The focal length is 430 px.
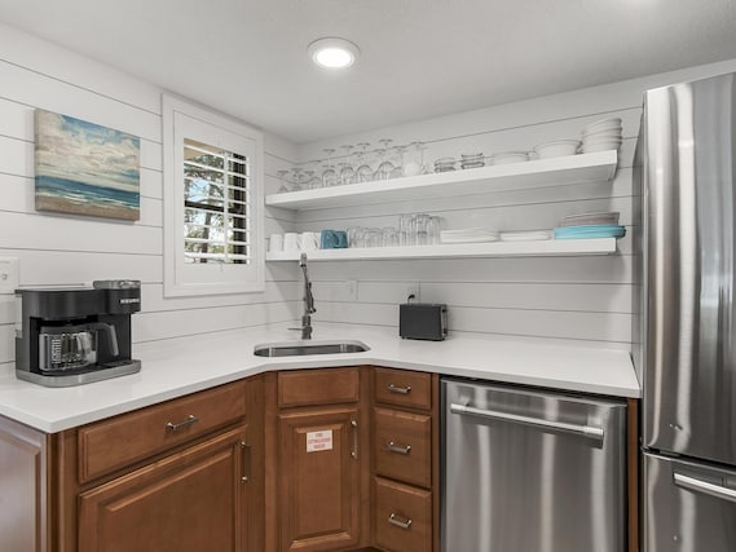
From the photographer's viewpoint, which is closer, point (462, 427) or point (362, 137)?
point (462, 427)

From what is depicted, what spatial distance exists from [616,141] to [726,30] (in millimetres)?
488

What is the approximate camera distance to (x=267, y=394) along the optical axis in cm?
180

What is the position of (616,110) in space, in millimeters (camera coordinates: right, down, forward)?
(1148, -765, 1984)

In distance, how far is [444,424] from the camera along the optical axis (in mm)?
1719

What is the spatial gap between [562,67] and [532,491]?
67.5 inches

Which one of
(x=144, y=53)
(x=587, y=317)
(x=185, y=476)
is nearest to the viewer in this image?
(x=185, y=476)

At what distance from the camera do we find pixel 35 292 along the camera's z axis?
1397 millimetres

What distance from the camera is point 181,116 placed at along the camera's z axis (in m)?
2.12

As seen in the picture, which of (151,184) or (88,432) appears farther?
(151,184)

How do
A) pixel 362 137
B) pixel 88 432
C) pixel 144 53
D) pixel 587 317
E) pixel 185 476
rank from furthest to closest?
pixel 362 137 > pixel 587 317 > pixel 144 53 > pixel 185 476 > pixel 88 432

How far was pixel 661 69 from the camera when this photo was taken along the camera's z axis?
6.08 ft

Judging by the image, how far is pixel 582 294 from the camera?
206 centimetres

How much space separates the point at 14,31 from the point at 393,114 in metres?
1.64

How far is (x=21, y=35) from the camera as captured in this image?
157 centimetres

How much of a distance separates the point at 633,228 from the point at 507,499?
1278 millimetres

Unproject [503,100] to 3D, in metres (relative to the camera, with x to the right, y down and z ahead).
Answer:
(0.69, -0.89, 2.18)

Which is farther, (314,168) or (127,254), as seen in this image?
(314,168)

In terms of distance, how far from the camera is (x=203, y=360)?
6.04 feet

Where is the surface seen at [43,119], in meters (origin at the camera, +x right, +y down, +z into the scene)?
(-1.19, -0.58, 1.59)

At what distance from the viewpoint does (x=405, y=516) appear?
1792 mm

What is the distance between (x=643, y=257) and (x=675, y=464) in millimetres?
636

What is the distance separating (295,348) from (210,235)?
75 cm
